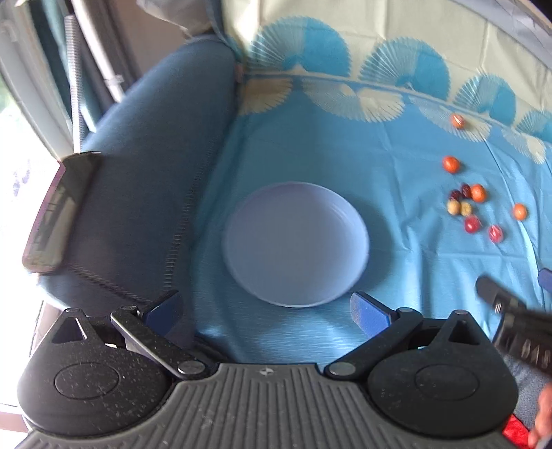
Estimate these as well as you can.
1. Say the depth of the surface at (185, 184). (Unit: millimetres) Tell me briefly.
I'd estimate 351 millimetres.
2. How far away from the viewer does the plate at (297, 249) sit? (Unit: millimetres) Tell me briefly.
The plate at (297, 249) sits about 352 millimetres away.
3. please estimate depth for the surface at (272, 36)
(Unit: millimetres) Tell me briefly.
The camera is 484 millimetres from the surface at (272, 36).
